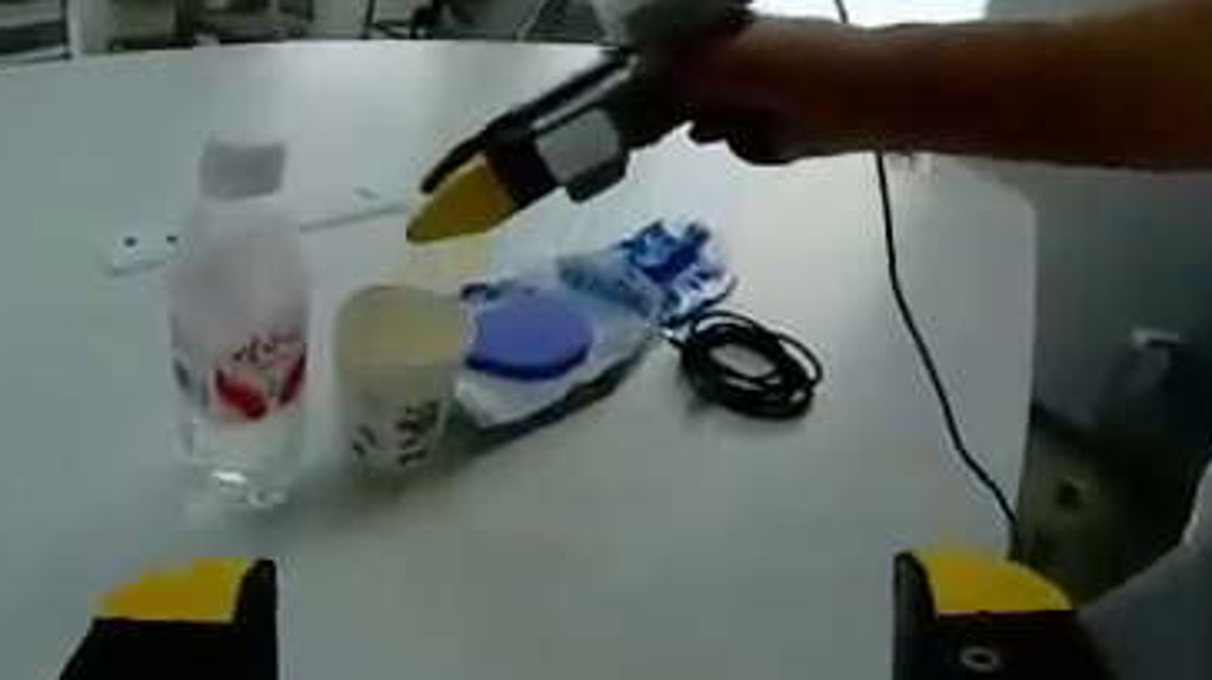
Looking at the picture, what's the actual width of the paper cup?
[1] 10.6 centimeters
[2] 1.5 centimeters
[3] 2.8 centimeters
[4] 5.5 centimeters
4
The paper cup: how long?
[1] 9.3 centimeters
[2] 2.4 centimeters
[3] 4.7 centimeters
1
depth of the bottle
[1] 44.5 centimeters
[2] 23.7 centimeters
2
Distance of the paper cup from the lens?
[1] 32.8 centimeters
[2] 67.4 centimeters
1
